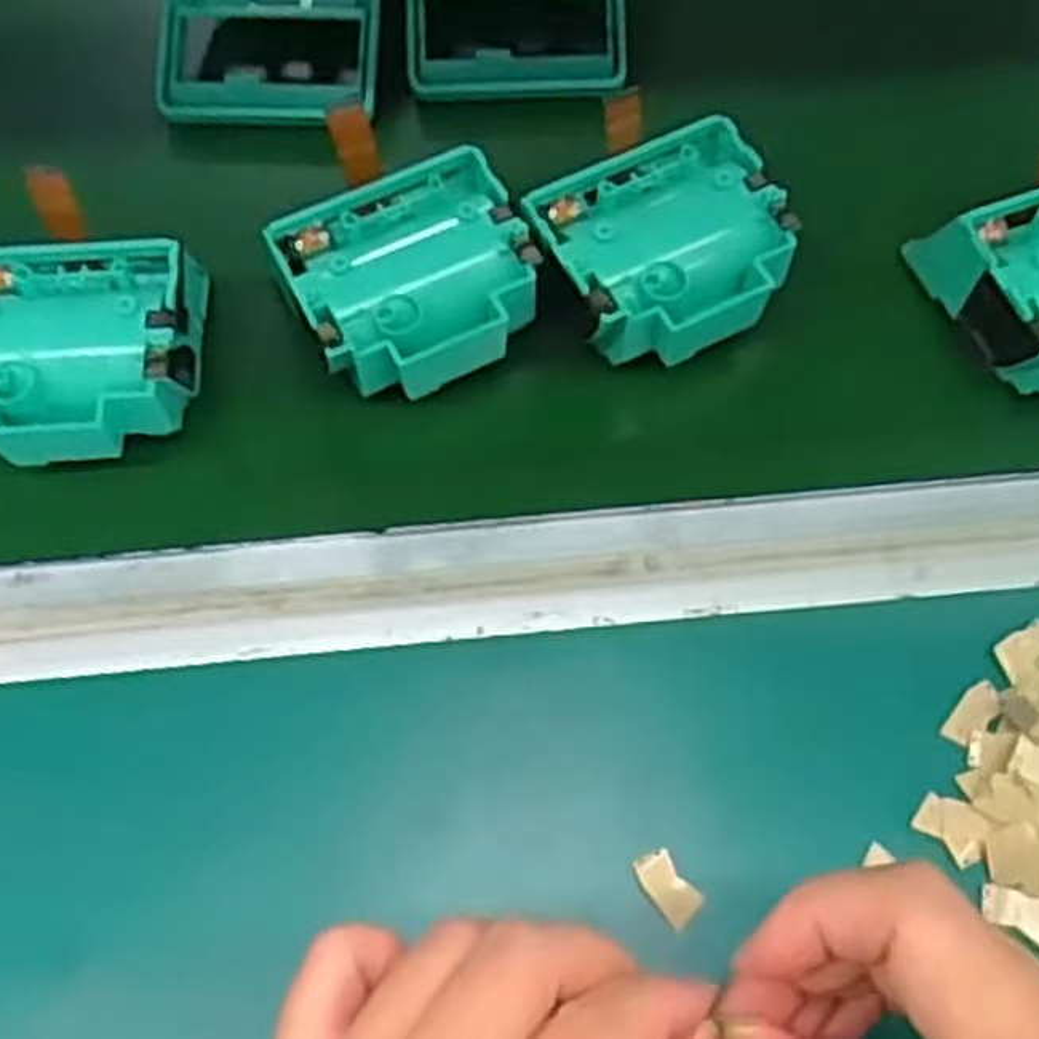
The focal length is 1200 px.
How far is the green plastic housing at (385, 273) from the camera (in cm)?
38.2
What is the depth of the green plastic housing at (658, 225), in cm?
38.4
